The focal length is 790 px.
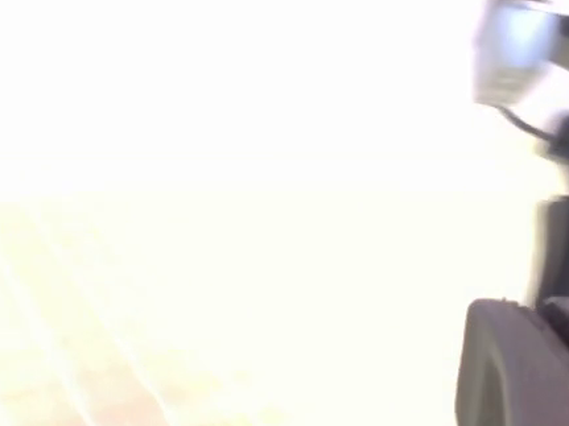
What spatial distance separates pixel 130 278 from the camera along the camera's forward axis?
0.649 m

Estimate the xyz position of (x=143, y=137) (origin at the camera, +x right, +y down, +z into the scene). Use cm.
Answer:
(-14.1, -7.6, 79.0)

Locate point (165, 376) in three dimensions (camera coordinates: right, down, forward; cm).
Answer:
(-8.2, 11.3, 54.7)

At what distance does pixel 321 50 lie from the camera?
85.5 centimetres

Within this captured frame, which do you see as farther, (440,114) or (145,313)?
(440,114)

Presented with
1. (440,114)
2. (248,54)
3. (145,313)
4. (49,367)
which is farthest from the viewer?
(440,114)

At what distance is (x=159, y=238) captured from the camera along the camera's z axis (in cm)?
71.7

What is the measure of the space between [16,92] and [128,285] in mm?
209

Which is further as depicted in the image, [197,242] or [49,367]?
[197,242]

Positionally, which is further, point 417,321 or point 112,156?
point 112,156

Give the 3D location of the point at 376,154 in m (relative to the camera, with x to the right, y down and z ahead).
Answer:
(0.110, -0.070, 0.962)

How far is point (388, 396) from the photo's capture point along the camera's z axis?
55.9cm

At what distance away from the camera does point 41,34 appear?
684 mm

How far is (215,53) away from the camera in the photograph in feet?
2.587

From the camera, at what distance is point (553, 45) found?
32.0cm

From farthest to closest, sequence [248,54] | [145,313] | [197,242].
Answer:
1. [248,54]
2. [197,242]
3. [145,313]

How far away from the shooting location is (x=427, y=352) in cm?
61.1

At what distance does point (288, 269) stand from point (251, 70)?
236 mm

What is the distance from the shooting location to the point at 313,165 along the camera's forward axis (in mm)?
919

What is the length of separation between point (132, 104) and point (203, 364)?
30.7 centimetres

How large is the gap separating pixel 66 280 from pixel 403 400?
27.8 centimetres

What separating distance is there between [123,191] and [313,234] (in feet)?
0.645

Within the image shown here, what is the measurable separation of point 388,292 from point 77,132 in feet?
1.068
